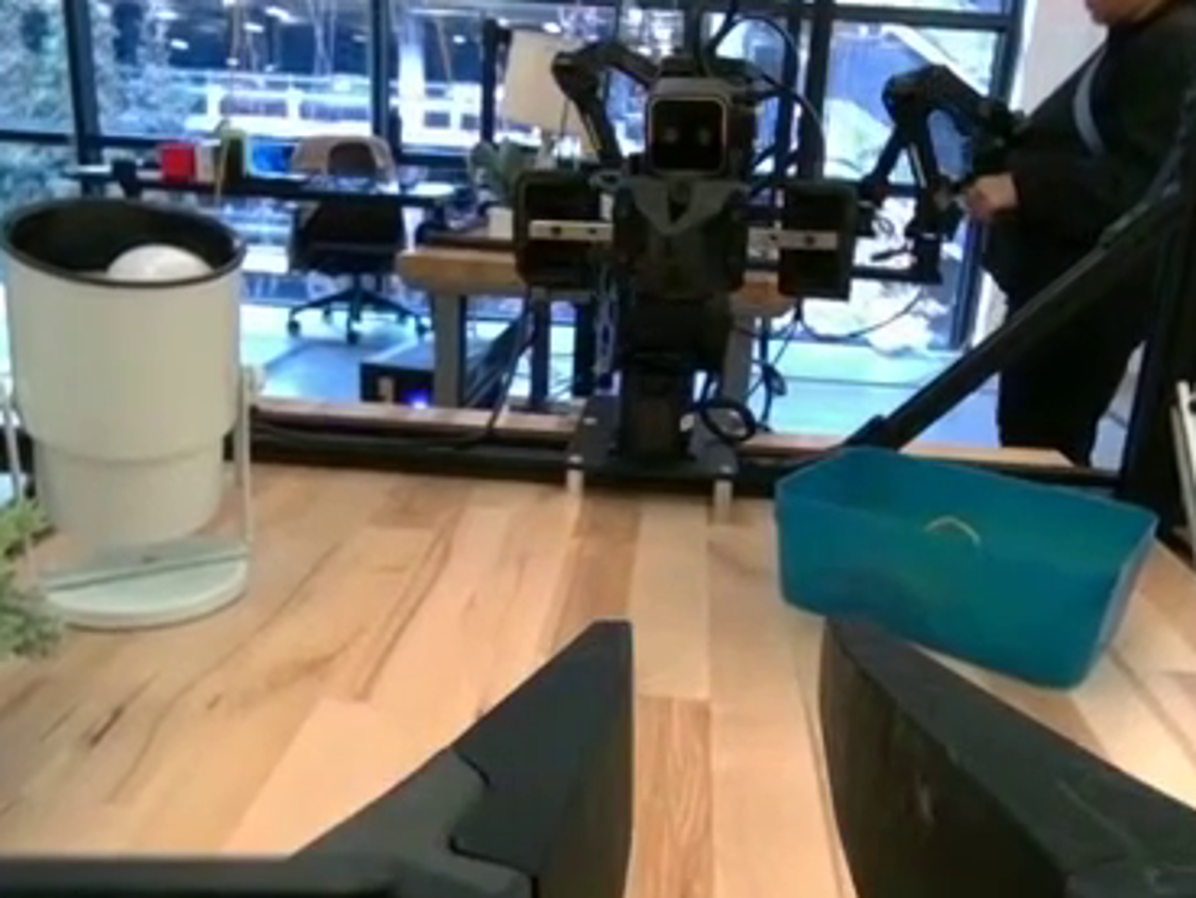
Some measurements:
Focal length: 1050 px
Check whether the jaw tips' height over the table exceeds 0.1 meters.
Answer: yep
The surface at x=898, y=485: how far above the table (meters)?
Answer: It's 0.044 meters up.
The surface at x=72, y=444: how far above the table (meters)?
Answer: It's 0.092 meters up.
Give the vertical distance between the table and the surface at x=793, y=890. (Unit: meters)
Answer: Its height is 0.000 meters.
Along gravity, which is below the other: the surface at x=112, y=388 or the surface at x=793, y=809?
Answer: It's the surface at x=793, y=809.
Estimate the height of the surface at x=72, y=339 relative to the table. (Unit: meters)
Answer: Its height is 0.146 meters.
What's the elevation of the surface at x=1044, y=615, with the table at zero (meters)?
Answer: It's 0.038 meters up.
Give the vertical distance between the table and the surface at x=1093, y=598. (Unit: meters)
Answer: It's 0.052 meters up.
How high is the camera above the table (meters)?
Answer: The camera is at 0.257 meters.
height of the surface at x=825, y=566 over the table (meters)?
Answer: It's 0.029 meters up.
